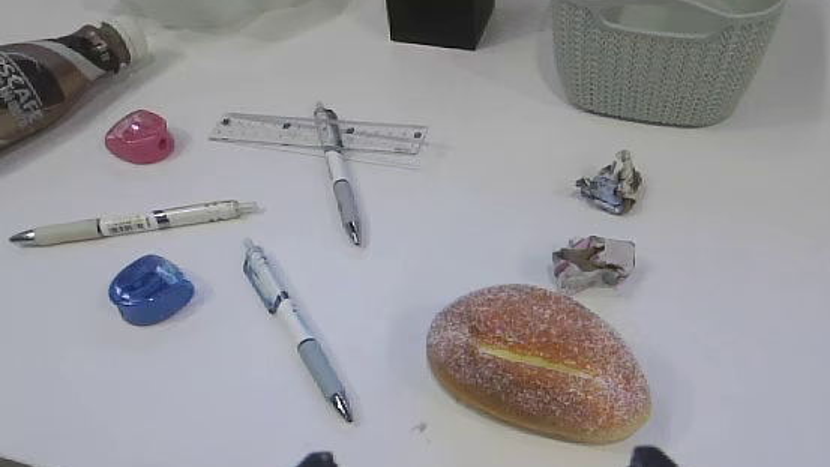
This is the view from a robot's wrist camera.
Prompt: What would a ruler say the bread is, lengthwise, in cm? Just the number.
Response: 11.1

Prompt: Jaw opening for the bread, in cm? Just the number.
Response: 6.5

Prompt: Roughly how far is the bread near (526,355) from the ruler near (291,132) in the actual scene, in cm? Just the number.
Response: 28.6

